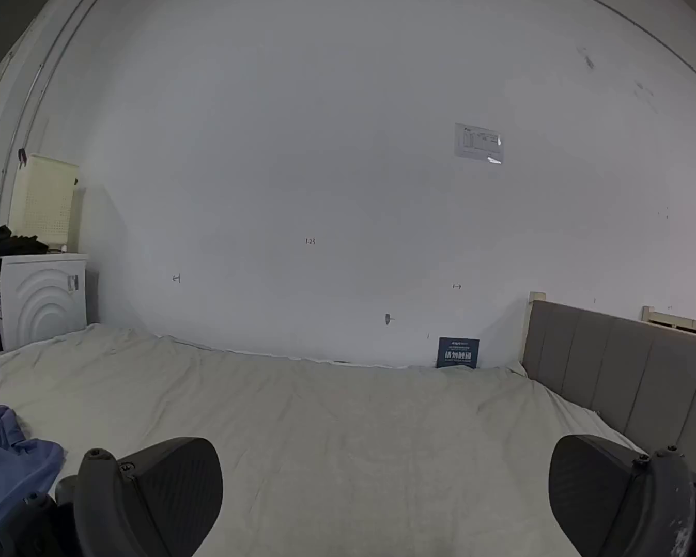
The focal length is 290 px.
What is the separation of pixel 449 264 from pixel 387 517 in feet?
3.168

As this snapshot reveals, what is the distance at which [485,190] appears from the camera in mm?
1110

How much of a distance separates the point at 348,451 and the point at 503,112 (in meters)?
1.437

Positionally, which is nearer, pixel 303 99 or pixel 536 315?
pixel 536 315

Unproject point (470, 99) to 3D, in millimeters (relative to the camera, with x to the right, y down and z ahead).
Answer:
(524, -827, 1098)

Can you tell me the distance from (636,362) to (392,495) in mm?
606

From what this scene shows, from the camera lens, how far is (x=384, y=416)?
2.186 feet

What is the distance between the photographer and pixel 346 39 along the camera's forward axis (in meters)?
1.129

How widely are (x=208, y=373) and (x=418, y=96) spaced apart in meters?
1.348

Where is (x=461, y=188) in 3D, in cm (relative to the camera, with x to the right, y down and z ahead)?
(45.9, -38.1, 112.0)

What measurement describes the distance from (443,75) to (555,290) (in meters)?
1.118

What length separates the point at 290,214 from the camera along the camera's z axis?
46.46 inches

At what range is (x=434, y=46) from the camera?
1.098 meters

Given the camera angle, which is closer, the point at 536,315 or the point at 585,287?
the point at 536,315

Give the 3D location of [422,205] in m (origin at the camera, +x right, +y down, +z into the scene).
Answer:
(0.296, -0.298, 1.136)

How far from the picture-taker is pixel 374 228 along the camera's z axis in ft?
3.788

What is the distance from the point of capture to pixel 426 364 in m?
1.149

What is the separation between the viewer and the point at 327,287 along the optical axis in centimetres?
117.6

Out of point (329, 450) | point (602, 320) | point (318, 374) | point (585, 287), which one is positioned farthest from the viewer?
point (585, 287)

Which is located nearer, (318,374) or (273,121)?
(318,374)

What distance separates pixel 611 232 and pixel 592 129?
56.1cm

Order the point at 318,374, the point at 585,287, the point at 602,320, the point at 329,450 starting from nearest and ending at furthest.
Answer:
1. the point at 329,450
2. the point at 602,320
3. the point at 318,374
4. the point at 585,287

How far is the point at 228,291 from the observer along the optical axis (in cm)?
121.3
